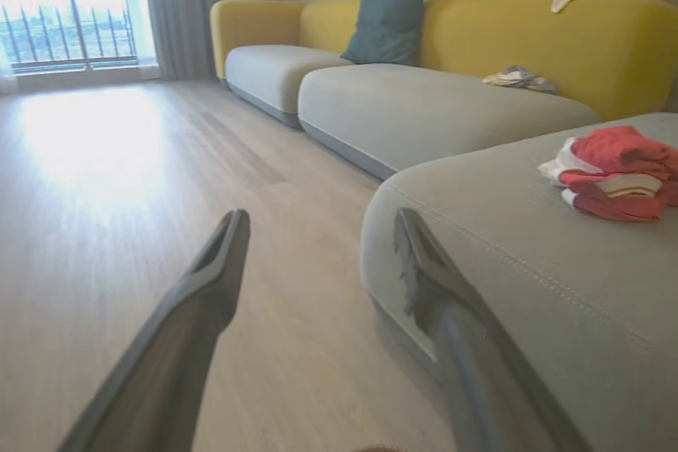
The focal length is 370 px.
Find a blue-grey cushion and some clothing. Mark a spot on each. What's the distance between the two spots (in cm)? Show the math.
Blue-grey cushion: at (383, 44), depth ≈ 182.1 cm
Clothing: at (625, 174), depth ≈ 44.1 cm
Gap in the image plane ≈ 65.5 cm
Depth gap = 182.1 - 44.1 = 138.0 cm
Straight-line distance = √(gap in the image plane² + depth gap²) = √(65.5² + 138.0²) = 152.8 cm
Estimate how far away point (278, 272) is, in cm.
93.9
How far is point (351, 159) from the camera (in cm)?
148.5
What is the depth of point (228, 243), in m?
0.089
